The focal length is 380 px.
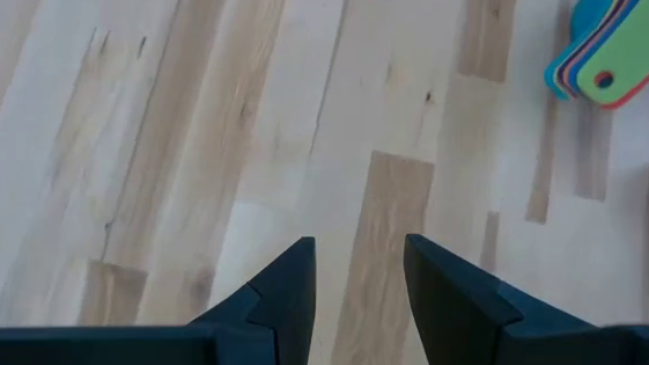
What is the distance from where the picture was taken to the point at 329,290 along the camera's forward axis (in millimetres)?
252

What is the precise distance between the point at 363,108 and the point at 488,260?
141 millimetres

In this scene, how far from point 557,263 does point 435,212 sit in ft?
0.311

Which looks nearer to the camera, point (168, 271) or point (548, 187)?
point (168, 271)

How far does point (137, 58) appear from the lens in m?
0.274

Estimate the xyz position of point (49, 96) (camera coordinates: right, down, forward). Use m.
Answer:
(-0.196, -0.061, 0.265)

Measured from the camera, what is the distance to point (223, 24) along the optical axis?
28.3 cm

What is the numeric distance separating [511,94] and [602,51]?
0.222 ft

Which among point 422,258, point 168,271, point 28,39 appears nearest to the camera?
point 422,258

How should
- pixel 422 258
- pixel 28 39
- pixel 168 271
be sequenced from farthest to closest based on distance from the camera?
pixel 28 39
pixel 168 271
pixel 422 258

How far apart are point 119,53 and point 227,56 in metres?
0.078

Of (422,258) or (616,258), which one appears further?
(616,258)

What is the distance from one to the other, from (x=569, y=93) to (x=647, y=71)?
40mm

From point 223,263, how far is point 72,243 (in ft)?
0.334

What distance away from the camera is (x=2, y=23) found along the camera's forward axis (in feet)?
0.896

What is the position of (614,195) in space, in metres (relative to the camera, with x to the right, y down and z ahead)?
(0.217, 0.010, 0.277)

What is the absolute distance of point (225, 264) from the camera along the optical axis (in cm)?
25.1

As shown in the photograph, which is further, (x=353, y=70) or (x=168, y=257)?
(x=353, y=70)

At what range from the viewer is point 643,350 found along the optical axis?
3.5 cm

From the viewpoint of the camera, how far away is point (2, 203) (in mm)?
250

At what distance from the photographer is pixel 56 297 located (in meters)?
0.241

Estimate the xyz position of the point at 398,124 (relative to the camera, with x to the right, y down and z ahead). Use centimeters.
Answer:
(5.5, -4.3, 27.7)

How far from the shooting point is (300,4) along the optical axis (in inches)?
11.41
